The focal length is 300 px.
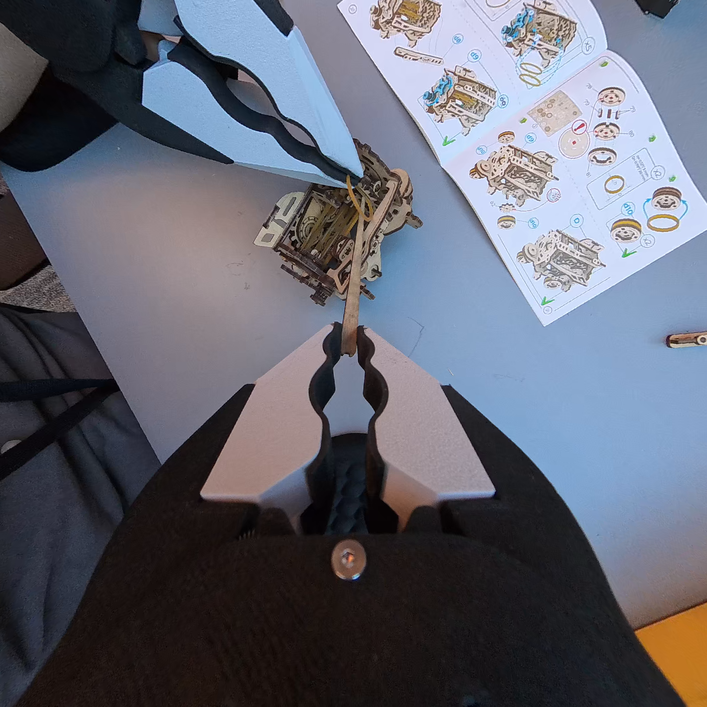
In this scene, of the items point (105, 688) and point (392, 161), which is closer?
point (105, 688)

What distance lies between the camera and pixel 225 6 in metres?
0.11

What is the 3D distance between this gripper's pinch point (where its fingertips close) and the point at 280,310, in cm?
12.3

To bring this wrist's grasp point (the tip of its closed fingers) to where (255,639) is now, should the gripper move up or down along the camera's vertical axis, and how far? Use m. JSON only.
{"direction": "down", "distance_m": 0.054}

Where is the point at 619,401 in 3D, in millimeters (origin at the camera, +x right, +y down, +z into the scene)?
(209, 38, 233)

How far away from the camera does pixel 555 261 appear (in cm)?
23.2

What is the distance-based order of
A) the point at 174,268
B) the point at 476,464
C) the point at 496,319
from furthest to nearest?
the point at 174,268 > the point at 496,319 > the point at 476,464

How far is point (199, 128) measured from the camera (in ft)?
0.46

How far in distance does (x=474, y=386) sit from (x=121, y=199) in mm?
349

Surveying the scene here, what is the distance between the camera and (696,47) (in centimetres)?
21.4

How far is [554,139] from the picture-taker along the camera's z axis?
0.22m

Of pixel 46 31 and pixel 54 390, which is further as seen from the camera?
pixel 54 390

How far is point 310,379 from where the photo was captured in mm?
97

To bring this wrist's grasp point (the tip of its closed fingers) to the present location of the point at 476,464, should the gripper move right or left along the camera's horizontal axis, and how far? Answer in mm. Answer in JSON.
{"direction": "right", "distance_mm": 31}

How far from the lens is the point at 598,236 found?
227 millimetres

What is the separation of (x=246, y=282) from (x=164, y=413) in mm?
143

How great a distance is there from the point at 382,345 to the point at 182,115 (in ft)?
0.46

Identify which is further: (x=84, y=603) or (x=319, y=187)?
(x=319, y=187)

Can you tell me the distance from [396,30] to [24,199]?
1.173 feet

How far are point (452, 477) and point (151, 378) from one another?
0.954 feet

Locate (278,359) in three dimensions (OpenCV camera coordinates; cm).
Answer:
(-6.6, 0.5, 25.9)

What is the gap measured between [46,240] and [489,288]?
398 mm

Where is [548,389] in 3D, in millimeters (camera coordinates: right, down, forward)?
(157, 29, 238)

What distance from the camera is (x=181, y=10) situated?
0.358 ft

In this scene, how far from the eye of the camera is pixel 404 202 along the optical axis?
18.7 cm

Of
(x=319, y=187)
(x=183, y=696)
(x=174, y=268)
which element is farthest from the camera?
(x=174, y=268)

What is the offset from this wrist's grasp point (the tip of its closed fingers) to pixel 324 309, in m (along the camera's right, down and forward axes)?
(-0.023, -0.024, 0.100)
